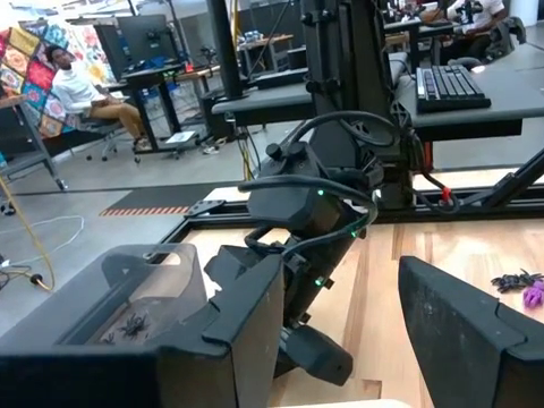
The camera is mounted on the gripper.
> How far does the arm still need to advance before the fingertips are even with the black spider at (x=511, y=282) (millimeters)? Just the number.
256
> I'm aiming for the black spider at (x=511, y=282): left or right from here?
right
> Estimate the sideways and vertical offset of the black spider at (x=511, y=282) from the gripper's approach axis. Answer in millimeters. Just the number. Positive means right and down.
[213, 161]
